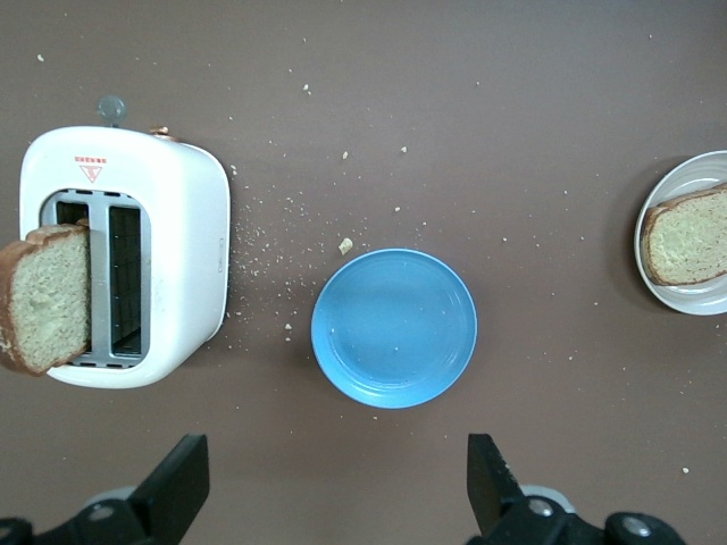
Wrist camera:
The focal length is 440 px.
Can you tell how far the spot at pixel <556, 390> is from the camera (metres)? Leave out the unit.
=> 0.574
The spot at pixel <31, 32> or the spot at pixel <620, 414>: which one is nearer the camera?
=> spot at pixel <31, 32>
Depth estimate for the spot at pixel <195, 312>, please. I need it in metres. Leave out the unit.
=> 0.418
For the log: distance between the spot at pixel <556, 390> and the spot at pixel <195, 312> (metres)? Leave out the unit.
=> 0.454
